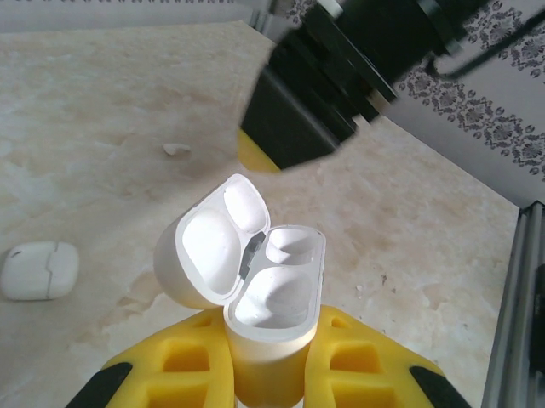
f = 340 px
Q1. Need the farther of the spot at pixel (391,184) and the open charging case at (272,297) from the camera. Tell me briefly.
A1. The spot at pixel (391,184) is the farther one.

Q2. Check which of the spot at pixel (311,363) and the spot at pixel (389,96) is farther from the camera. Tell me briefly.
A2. The spot at pixel (389,96) is more distant.

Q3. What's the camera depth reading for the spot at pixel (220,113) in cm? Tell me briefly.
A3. I'd estimate 48.7 cm.

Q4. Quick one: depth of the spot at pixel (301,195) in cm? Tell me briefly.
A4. 41.9 cm or so.

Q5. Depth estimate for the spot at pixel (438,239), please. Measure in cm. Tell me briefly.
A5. Approximately 45.2 cm.

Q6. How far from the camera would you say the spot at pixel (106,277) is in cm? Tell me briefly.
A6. Estimated at 26.8 cm.

